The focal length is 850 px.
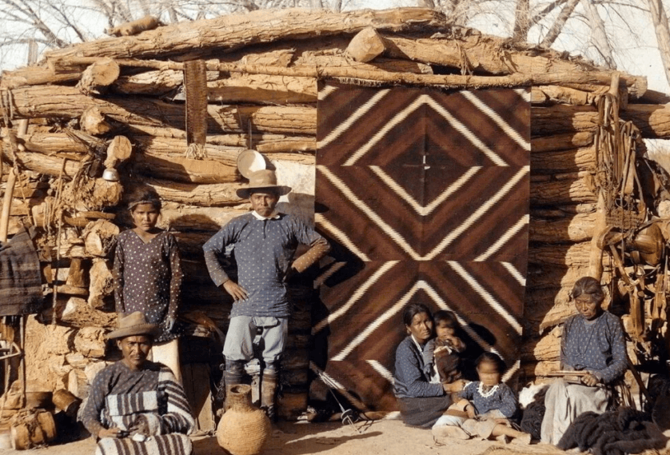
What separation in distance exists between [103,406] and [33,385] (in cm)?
217

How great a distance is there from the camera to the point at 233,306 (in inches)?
292

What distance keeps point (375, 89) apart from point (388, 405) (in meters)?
2.91

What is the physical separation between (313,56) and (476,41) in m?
1.64

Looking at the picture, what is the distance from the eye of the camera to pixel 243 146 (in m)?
8.26

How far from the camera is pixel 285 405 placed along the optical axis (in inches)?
300

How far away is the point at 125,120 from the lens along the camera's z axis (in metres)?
7.92

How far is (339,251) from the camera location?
303 inches

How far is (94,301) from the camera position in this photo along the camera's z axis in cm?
736

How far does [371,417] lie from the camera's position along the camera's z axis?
7.64m

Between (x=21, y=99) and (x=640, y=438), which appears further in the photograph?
(x=21, y=99)

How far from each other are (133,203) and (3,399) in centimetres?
190

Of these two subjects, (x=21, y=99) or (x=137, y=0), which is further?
(x=137, y=0)

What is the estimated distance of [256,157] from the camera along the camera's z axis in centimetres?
793

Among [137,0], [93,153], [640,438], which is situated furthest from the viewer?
[137,0]

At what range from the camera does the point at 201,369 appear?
753 cm

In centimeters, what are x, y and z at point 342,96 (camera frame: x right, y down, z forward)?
(7, -120, 783)

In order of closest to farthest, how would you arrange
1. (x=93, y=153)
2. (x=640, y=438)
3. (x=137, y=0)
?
1. (x=640, y=438)
2. (x=93, y=153)
3. (x=137, y=0)

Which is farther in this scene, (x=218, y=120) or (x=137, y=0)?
(x=137, y=0)

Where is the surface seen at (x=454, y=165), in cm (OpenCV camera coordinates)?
(111, -57, 791)

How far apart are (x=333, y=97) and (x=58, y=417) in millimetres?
3643

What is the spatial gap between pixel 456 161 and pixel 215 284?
8.16 feet

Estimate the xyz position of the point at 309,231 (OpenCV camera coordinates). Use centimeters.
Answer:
(-22, 3, 737)
